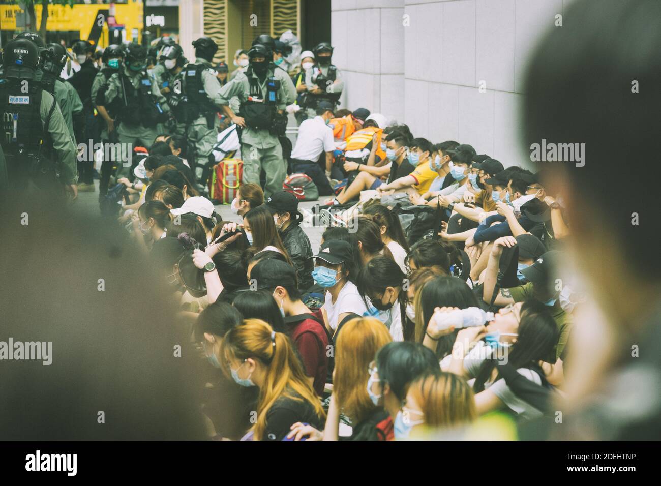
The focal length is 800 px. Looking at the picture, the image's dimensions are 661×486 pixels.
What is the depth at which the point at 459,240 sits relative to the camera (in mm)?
6984

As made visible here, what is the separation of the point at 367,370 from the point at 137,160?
680cm

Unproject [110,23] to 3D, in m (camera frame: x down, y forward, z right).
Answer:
(-8.83, 32.06, -8.87)

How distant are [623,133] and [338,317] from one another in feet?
14.7

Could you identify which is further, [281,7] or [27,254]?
[281,7]

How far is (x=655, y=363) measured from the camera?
27.8 inches

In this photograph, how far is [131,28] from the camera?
106 ft

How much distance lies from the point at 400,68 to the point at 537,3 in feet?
28.7

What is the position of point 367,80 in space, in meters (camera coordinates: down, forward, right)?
(-3.50, 17.09, 0.79)

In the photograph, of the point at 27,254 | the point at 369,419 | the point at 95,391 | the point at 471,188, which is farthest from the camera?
the point at 471,188

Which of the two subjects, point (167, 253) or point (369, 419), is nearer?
point (369, 419)

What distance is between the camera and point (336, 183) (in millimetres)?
12648

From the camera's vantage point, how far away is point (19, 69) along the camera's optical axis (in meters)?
7.84

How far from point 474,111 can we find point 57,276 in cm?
600

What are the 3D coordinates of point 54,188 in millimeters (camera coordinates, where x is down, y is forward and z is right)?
(-562, 8195, -2843)

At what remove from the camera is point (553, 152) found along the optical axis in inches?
24.1

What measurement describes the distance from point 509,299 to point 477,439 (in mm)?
2879

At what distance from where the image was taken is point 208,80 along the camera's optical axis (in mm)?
12992

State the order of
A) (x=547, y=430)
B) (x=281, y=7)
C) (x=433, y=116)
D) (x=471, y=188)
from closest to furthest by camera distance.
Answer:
(x=547, y=430), (x=471, y=188), (x=433, y=116), (x=281, y=7)

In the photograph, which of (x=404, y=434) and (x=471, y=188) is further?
(x=471, y=188)

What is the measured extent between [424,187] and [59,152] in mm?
4049

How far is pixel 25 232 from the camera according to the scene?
21.8ft

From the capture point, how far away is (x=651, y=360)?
694mm
